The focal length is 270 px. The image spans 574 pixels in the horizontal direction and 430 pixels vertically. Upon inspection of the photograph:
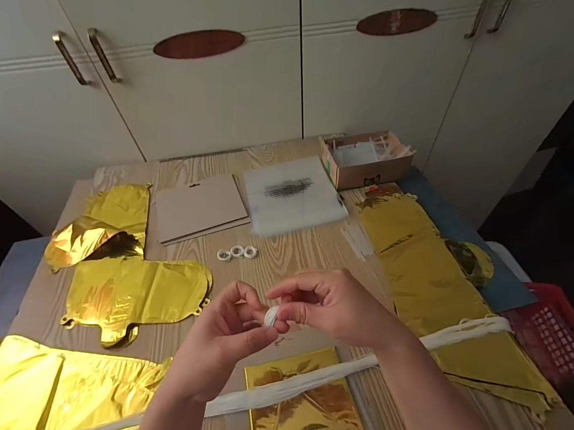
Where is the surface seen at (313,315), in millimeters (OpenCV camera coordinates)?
(24, 92, 248)

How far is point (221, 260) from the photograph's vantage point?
535 mm

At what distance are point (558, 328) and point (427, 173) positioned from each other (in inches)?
23.49

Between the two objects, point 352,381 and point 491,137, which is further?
point 491,137

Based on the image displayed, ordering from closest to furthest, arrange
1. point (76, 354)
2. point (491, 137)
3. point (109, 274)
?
point (76, 354) < point (109, 274) < point (491, 137)

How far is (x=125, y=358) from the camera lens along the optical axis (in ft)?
1.397

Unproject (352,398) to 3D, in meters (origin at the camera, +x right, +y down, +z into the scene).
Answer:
(0.090, 0.251, 0.371)

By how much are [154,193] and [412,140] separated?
835 mm

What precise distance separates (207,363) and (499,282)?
1.836 feet

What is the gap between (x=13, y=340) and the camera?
1.464 ft

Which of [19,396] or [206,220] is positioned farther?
[206,220]

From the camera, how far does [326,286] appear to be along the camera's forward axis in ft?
0.803

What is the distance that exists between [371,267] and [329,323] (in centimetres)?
29.7

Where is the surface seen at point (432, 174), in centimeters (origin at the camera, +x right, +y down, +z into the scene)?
(56.2, -15.8, 104.6)

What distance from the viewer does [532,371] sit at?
383mm

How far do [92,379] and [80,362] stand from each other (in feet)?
0.131

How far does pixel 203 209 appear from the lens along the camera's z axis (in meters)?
0.637

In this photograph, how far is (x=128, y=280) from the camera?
51.7 centimetres

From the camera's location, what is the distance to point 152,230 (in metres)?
0.600

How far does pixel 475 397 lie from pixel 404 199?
0.383m

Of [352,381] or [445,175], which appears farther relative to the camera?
[445,175]

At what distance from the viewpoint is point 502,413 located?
0.357 meters

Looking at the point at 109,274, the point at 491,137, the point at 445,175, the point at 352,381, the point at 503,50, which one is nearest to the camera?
the point at 352,381
